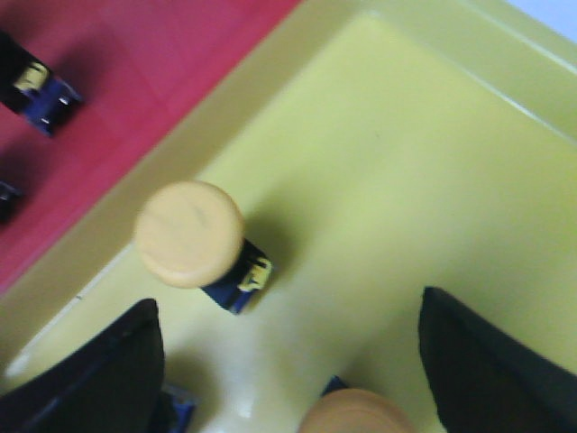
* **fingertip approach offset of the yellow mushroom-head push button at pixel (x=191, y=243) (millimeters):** 38
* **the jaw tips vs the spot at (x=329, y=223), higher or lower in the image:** lower
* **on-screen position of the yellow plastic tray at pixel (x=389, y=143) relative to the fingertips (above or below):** above
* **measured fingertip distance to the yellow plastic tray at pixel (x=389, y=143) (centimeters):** 14.5
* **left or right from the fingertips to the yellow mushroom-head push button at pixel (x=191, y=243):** left
